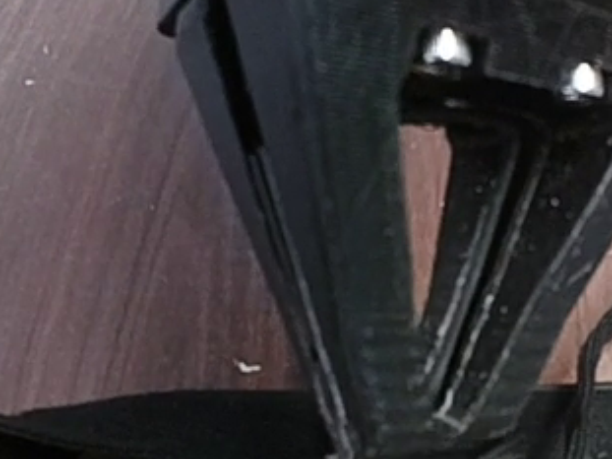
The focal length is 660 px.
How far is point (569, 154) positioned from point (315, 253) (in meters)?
0.040

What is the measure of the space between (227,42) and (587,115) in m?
0.050

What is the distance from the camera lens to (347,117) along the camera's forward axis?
65mm

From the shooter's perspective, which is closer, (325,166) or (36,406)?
(325,166)

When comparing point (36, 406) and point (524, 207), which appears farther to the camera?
point (36, 406)

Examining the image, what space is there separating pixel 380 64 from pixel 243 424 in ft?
0.321

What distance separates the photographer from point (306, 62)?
0.063 m

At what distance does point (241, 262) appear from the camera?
0.219 meters

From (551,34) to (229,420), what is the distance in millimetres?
107

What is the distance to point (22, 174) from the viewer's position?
0.270m

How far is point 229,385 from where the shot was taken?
19.7 centimetres

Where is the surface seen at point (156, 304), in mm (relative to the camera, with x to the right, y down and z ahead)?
(-50, 25, 218)

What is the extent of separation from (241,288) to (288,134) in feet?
0.486

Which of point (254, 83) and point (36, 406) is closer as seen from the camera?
point (254, 83)

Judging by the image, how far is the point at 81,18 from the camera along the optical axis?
12.81 inches

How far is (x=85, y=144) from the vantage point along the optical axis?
0.884 feet

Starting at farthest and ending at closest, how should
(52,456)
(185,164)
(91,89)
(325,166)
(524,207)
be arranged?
(91,89), (185,164), (52,456), (524,207), (325,166)

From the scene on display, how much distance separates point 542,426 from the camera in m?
0.135

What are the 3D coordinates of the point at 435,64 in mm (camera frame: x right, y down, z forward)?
(14, -17, 67)

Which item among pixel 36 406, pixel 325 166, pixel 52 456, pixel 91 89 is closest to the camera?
pixel 325 166

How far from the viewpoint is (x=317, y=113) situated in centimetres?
6.5

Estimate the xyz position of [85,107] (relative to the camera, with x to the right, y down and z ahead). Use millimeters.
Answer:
(-100, -54, 284)
